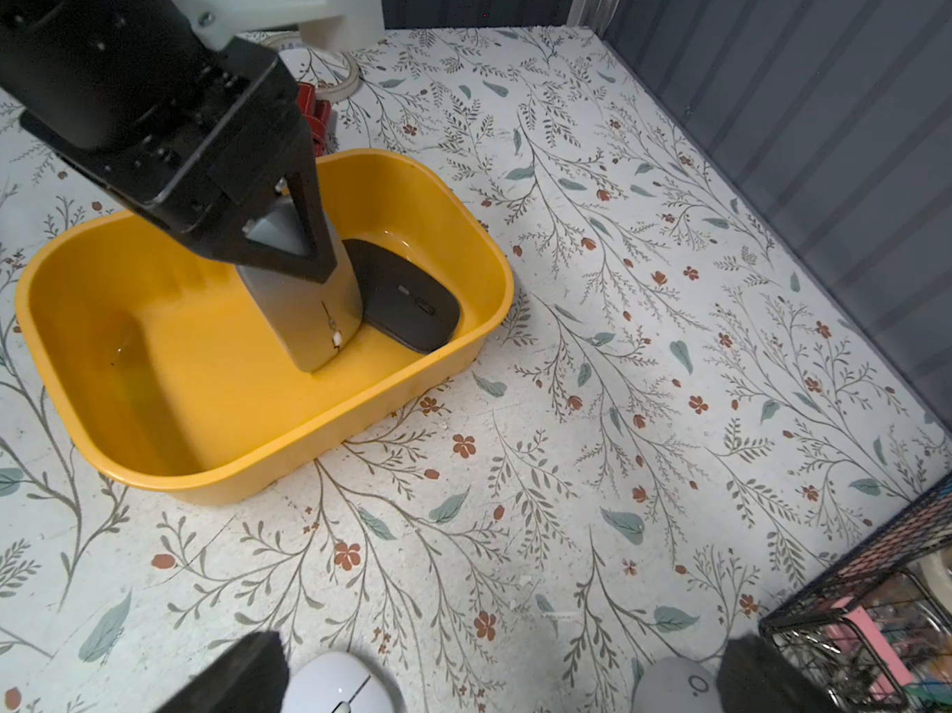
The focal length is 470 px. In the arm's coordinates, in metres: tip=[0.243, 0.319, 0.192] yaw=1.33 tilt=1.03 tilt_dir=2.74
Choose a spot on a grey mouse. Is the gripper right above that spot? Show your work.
Grey mouse: at (301, 311)
Where the gripper would land: (424, 682)
Error right in the picture ≈ -0.093 m
Error up in the picture ≈ 0.168 m
Picture right, in the arm's axes = (cos(yaw), sin(yaw)) = (cos(1.33), sin(1.33)) = (0.238, 0.971)
Picture up, in the arm's axes = (-sin(yaw), cos(yaw)) = (-0.971, 0.238)
Move = error right · picture right + error up · picture up = -0.093 · (0.238, 0.971) + 0.168 · (-0.971, 0.238) = (-0.185, -0.050) m
New position = tip + move = (0.243, 0.319) + (-0.185, -0.050) = (0.058, 0.269) m
Distance to move = √((-0.185)² + (-0.050)²) = 0.192 m
Lined up (within 0.02 m)? 0.192 ≥ 0.02, so no
